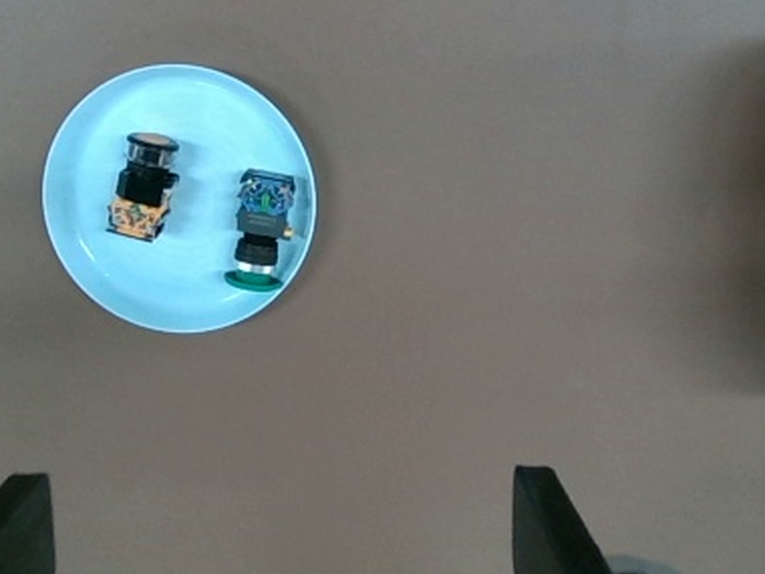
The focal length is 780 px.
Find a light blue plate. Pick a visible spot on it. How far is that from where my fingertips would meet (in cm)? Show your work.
Where the fingertips would meet: pixel (287, 484), depth ≈ 16.4 cm
Light blue plate: pixel (162, 282), depth ≈ 55.0 cm
Forward = object depth - fingertip depth = 55.0 - 16.4 = 38.6 cm
Right of the fingertips ≈ -11.3 cm
Down from the fingertips ≈ 0.3 cm
Straight-line distance = sqrt(forward^2 + right^2 + down^2) = sqrt(38.6^2 + (-11.3)^2 + 0.3^2) = 40.2 cm
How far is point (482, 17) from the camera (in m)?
0.515
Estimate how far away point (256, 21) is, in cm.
51.8
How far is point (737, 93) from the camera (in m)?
0.522
